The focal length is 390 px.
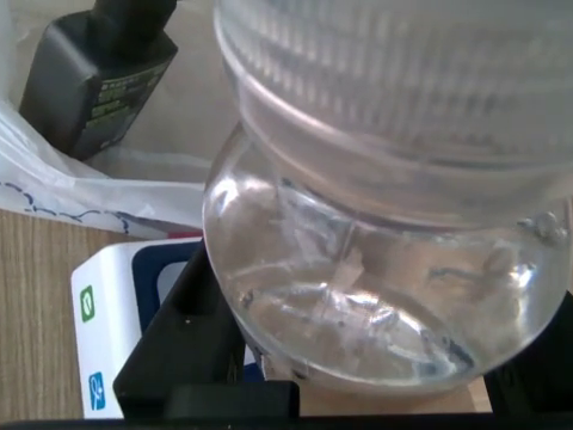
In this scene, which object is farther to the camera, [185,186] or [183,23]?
[183,23]

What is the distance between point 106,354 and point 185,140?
18.9 cm

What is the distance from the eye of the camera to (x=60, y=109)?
0.688 ft

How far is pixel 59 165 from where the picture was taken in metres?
0.197

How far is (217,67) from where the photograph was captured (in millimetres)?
369

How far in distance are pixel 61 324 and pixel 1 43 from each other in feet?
0.489

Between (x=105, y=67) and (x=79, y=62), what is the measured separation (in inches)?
0.44

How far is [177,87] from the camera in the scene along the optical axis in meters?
0.343

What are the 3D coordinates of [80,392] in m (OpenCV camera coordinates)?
(-0.109, 0.095, 0.215)

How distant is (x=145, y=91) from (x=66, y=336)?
0.484 ft

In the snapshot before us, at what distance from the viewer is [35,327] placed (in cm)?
21.5

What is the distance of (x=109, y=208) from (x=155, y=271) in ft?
0.136

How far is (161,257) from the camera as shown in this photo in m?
0.212

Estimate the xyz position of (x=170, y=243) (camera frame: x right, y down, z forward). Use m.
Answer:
(-0.063, 0.015, 0.217)

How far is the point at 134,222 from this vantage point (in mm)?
240

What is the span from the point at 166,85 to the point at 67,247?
0.164m

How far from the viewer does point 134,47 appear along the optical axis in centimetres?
20.0

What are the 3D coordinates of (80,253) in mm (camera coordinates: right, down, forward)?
(-123, 23, 243)

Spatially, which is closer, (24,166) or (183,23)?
(24,166)

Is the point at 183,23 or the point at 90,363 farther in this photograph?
the point at 183,23

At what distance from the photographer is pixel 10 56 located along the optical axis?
21.5 centimetres
